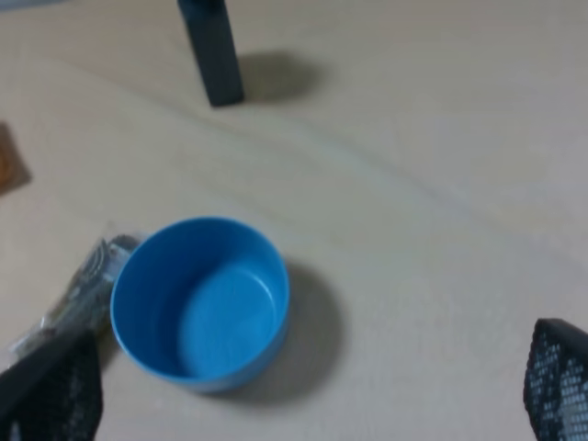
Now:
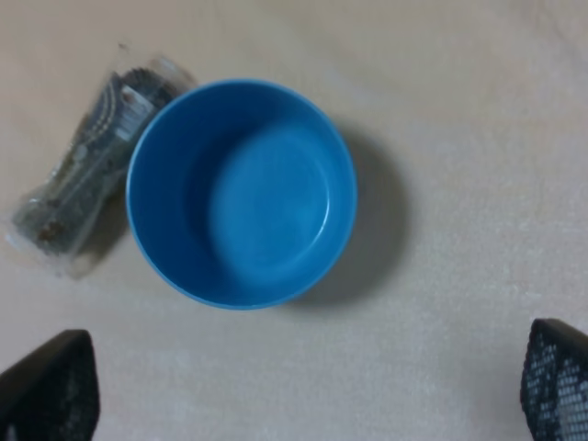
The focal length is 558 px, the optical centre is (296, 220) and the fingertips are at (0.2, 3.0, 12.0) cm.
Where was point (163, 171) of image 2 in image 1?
[139, 297]
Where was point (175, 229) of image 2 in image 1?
[150, 346]
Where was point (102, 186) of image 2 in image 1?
[91, 319]
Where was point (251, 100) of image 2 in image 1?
[207, 236]
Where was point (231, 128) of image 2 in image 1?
[195, 267]
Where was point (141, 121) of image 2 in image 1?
[123, 267]
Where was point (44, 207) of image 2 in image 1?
[42, 336]
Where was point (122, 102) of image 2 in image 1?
[109, 255]
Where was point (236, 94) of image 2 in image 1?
[195, 229]
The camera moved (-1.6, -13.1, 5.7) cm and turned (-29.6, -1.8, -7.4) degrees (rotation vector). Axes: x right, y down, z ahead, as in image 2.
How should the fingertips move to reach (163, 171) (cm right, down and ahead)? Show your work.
Same point in image 1: (139, 297)
Lens distortion: small
Without the rotation = (139, 297) rotated by (29.6, 1.8, 7.4) degrees = (158, -23)
Parallax in y = -23 - 171 = -194 px
Pixels from centre = -23 - 220 = -243 px
Depth = (focal length * move down - pixels from centre * move ahead) / parallax = (558 * (-13.1) - (-243) * 5.7) / (-194) = (-7309.8 - (-1385.1)) / (-194) = -5924.7 / (-194) = 30.5 cm
Right of the camera = (x - centre x) * depth / focal length = (163 - 296) * 30.5 / 558 = -7.3 cm
Down from the camera = (y - centre y) * depth / focal length = (171 - 220) * 30.5 / 558 = -2.7 cm
From the fingertips = (right, down, depth) - fingertips = (-7.3, -2.7, 30.5) - (0.2, 3.0, 12.0) = (-7.5, -5.7, 18.5) cm
Between the fingers? no
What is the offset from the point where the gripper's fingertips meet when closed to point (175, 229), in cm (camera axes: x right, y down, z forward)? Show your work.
Same point in image 1: (150, 346)
Lens distortion: small
Without the rotation = (150, 346) rotated by (29.6, 1.8, 7.4) degrees = (169, 32)
Parallax in y = 32 - 229 = -197 px
Pixels from centre = 32 - 220 = -188 px
Depth = (focal length * move down - pixels from centre * move ahead) / parallax = (558 * (-13.1) - (-188) * 5.7) / (-197) = (-7309.8 - (-1071.6)) / (-197) = -6238.2 / (-197) = 31.7 cm
Right of the camera = (x - centre x) * depth / focal length = (175 - 296) * 31.7 / 558 = -6.9 cm
Down from the camera = (y - centre y) * depth / focal length = (229 - 220) * 31.7 / 558 = 0.5 cm
From the fingertips = (right, down, depth) - fingertips = (-6.9, 0.5, 31.7) - (0.2, 3.0, 12.0) = (-7.1, -2.5, 19.7) cm
Between the fingers? no
